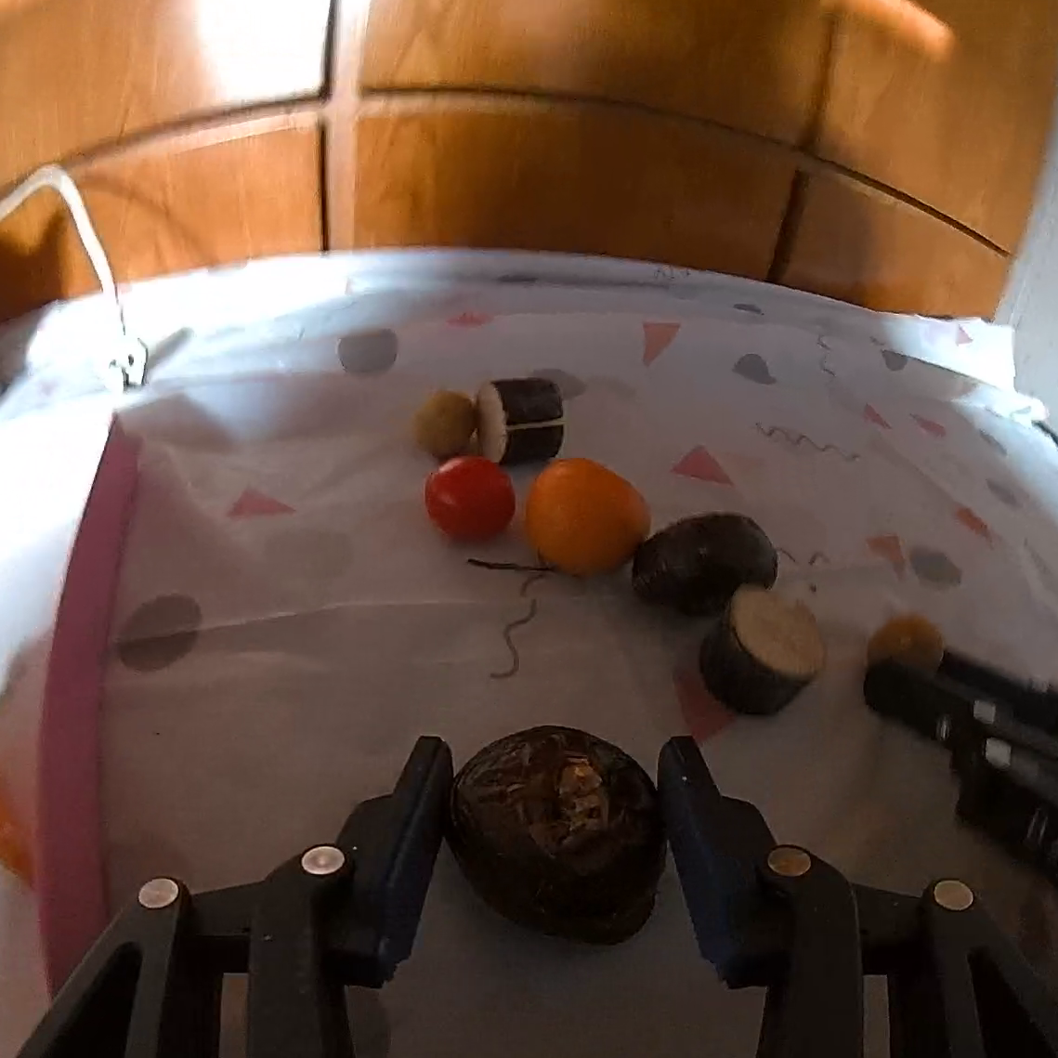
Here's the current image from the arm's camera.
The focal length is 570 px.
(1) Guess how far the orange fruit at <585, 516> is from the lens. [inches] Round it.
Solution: ~7 inches
